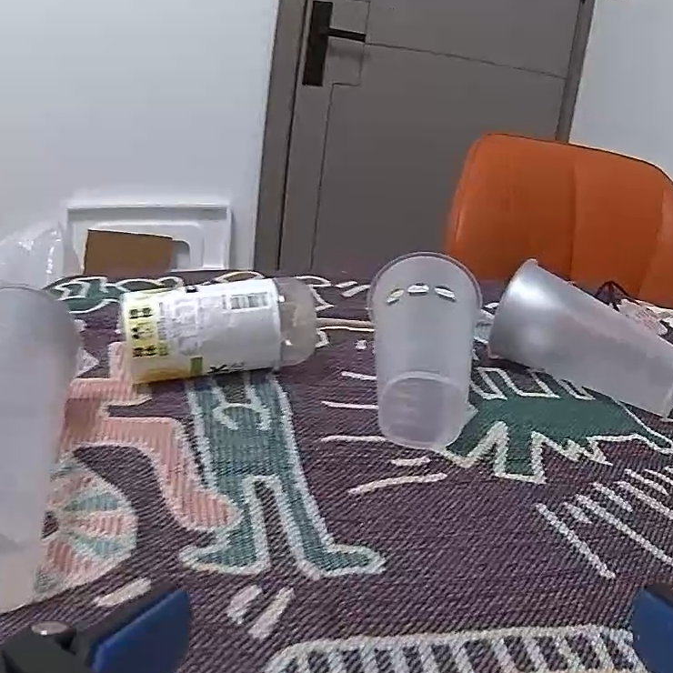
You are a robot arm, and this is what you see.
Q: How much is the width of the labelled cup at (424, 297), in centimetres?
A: 6.4 cm
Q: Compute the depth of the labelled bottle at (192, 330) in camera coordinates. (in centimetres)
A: 41.8 cm
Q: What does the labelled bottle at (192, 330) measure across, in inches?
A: 2.4 in
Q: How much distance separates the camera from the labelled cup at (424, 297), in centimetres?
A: 46.2 cm
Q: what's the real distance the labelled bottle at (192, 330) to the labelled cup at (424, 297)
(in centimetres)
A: 15.8 cm
